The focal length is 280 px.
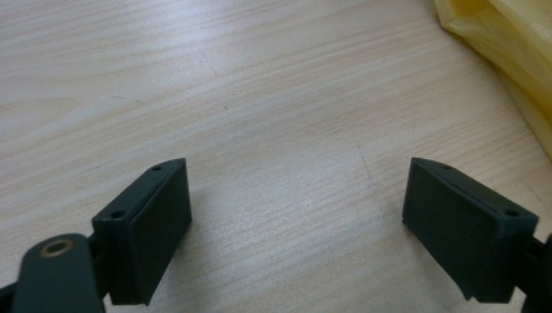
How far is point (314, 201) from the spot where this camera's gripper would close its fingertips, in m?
0.01

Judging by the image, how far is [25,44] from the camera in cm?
14.5

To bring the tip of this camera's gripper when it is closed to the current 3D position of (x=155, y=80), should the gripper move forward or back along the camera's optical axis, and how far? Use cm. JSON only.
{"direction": "forward", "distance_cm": 2.1}

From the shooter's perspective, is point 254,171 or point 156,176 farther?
point 254,171

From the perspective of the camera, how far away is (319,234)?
3.95 inches

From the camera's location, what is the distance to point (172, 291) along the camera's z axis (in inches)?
3.58

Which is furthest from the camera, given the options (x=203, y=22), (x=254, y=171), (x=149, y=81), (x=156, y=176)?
(x=203, y=22)

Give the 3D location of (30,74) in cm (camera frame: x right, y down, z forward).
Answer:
(-11.8, -4.0, 13.5)

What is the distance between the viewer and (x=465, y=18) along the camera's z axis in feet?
0.47

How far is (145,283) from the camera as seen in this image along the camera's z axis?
64 mm

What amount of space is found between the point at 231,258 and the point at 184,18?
0.433 feet

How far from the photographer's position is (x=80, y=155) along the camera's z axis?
4.51 inches

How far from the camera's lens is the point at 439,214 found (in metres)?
0.07

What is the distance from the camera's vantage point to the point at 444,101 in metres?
0.13

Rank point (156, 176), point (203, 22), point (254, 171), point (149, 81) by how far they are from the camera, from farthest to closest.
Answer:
1. point (203, 22)
2. point (149, 81)
3. point (254, 171)
4. point (156, 176)

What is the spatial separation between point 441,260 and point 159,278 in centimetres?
7.4

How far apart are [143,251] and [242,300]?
1.62 inches

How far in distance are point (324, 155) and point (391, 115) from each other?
1.49 inches

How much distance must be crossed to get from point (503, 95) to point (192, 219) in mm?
150

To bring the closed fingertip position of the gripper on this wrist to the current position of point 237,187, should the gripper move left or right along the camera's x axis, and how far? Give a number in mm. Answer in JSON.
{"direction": "left", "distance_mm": 24}

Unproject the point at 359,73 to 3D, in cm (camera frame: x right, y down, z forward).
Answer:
(4.1, -4.1, 13.8)

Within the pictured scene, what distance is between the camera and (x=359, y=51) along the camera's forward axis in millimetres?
145

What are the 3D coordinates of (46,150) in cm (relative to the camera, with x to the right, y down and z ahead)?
(-9.5, -0.3, 11.5)

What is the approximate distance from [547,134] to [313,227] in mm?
107

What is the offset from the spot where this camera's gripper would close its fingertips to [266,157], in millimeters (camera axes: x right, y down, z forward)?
(-13, -7, 1)

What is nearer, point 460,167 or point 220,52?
point 460,167

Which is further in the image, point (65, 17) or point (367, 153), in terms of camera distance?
point (65, 17)
